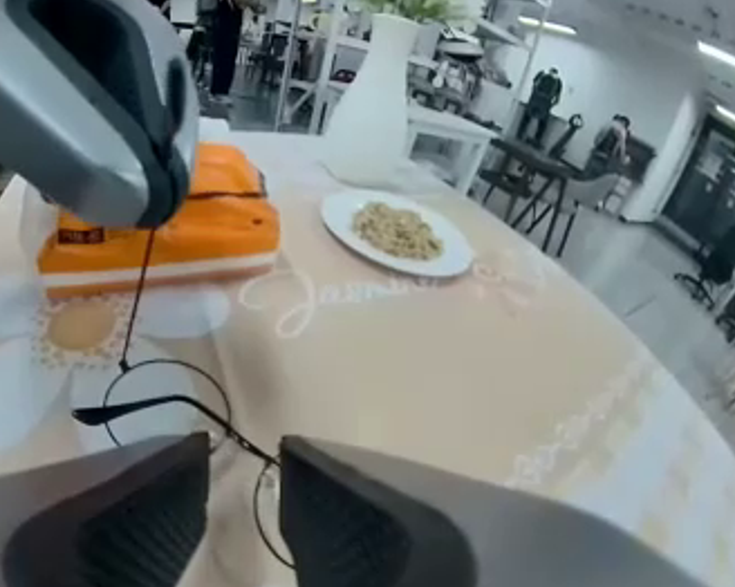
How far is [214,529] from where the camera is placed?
0.364 ft

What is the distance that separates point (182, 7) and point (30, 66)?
467.7cm

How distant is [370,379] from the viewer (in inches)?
7.92

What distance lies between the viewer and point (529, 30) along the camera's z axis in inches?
99.48

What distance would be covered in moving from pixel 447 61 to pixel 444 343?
2756mm

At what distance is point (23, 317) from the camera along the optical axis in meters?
0.128

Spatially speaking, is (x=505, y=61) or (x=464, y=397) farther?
(x=505, y=61)

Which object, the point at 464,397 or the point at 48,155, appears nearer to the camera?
the point at 48,155

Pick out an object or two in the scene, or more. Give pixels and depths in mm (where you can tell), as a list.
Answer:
- table [536,366]: 265 mm
- glasses [140,406]

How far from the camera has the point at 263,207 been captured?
206 mm

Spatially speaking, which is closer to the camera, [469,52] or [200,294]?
[200,294]

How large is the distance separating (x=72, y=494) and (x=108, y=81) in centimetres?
13.1

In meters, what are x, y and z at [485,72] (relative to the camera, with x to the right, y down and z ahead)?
(1.071, -1.758, 2.535)

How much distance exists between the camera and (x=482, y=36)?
2573mm

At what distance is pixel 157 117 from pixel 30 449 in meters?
0.151

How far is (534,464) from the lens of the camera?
7.66 inches

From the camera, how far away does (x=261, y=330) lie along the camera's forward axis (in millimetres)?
197

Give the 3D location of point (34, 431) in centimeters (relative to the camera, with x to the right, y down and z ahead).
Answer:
(-14.2, 6.8, 9.7)
